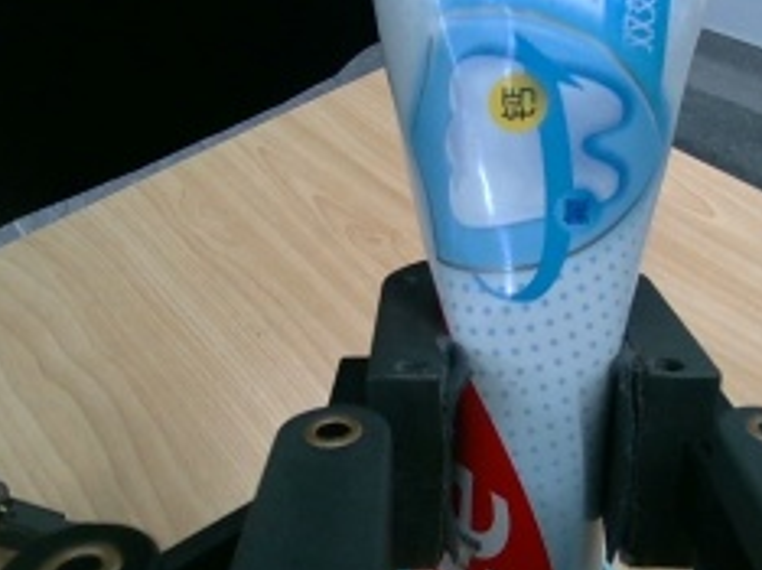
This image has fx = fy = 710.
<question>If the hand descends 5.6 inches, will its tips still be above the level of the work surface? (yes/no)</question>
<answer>Yes.</answer>
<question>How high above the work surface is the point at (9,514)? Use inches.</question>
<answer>~1.6 inches.</answer>
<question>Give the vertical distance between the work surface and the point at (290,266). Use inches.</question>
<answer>~0.0 inches.</answer>
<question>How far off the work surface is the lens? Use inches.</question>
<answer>~11.3 inches.</answer>
